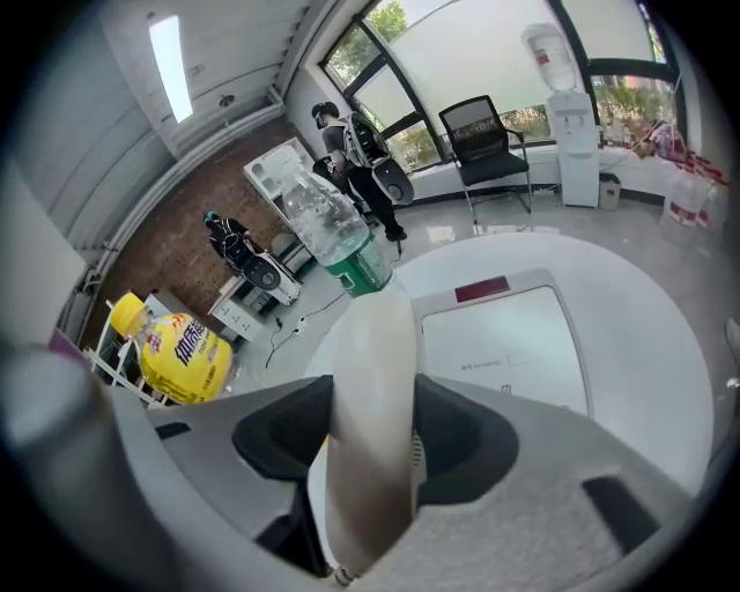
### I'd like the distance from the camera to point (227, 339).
2.42 m

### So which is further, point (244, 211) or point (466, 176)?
point (244, 211)

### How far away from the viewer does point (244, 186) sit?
2.21 m

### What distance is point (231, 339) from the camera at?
2.51 m

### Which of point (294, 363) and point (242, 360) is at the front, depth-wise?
point (294, 363)

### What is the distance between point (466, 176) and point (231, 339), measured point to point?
3.89 m

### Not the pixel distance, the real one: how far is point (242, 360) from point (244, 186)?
2.71 m

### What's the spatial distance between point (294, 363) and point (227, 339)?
2.06 m

